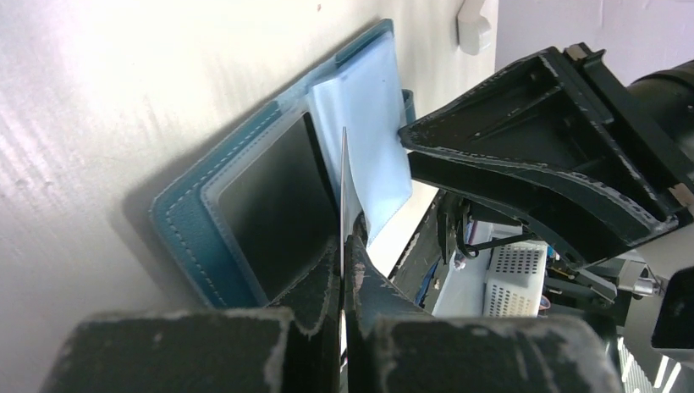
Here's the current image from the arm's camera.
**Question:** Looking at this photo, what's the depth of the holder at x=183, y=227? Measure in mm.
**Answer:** I'd estimate 93 mm.

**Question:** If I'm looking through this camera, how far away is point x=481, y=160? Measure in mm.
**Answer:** The depth is 178 mm.

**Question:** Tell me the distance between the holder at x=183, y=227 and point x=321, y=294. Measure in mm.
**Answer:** ~39 mm

